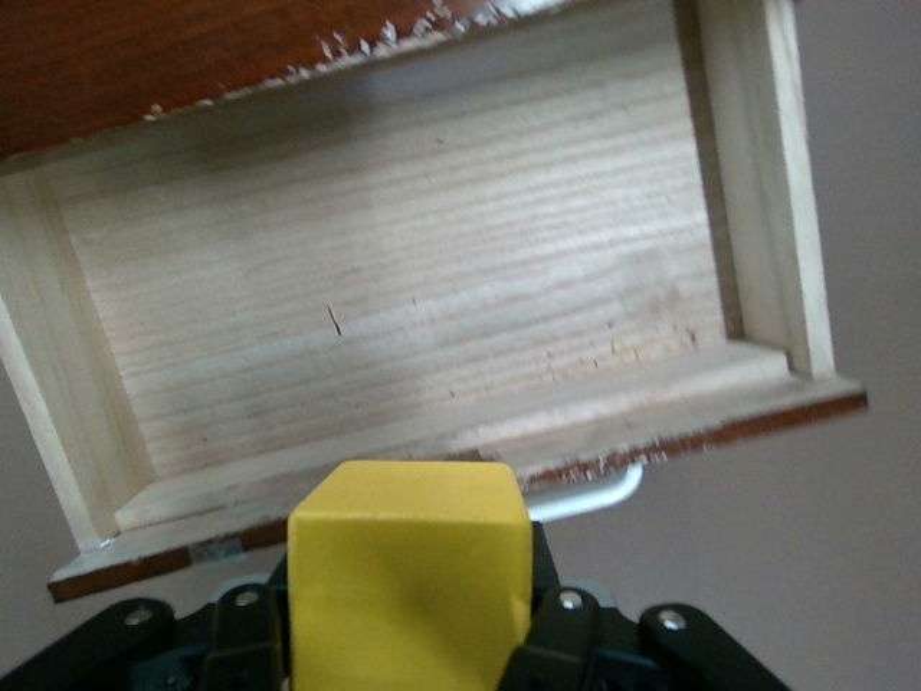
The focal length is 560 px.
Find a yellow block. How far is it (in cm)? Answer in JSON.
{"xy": [410, 550], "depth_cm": 11.0}
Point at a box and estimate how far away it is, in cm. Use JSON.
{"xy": [520, 244], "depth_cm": 26.3}
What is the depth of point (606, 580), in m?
0.411
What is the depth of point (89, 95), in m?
0.166
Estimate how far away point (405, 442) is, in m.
0.252
